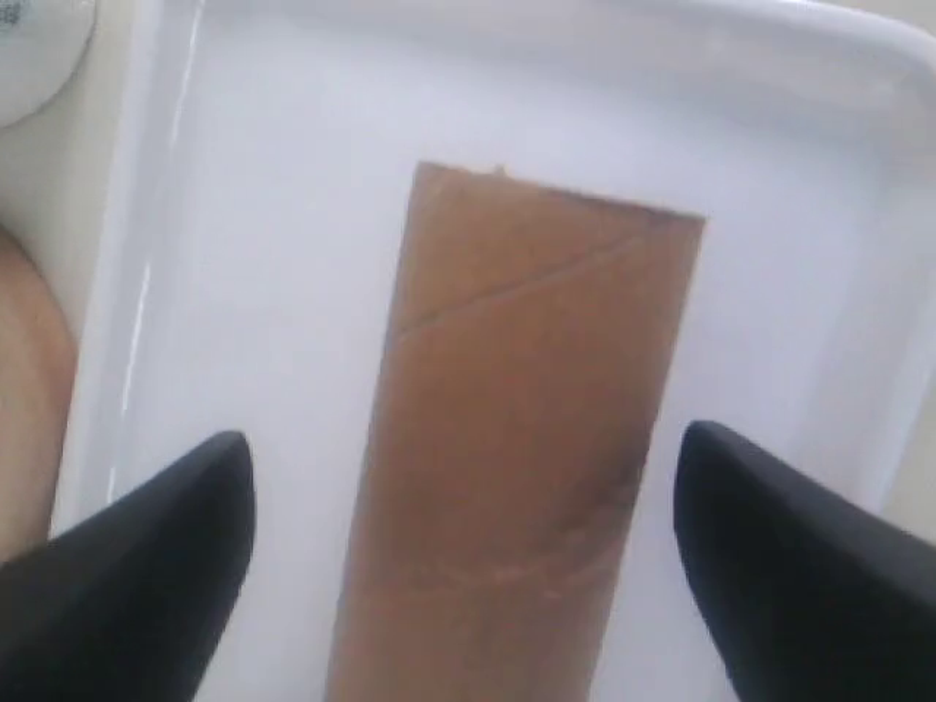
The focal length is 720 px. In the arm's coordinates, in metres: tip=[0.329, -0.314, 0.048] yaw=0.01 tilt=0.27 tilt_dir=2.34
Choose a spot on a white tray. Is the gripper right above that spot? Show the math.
White tray: at (775, 120)
Spot straight below the gripper: (475, 510)
Gap right in the picture ≈ 0.055 m
Gap up in the picture ≈ 0.069 m
Picture right, in the arm's axes = (cos(yaw), sin(yaw)) = (cos(0.01), sin(0.01)) = (1.000, 0.010)
Picture up, in the arm's axes = (-sin(yaw), cos(yaw)) = (-0.010, 1.000)
Move = gap right · picture right + gap up · picture up = 0.055 · (1.000, 0.010) + 0.069 · (-0.010, 1.000) = (0.054, 0.070) m
New position = tip + move = (0.329, -0.314) + (0.054, 0.070) = (0.383, -0.244) m
Length of the move = √(0.054² + 0.070²) = 0.088 m
Lined up (within 0.02 m)? 0.088 ≥ 0.02, so no
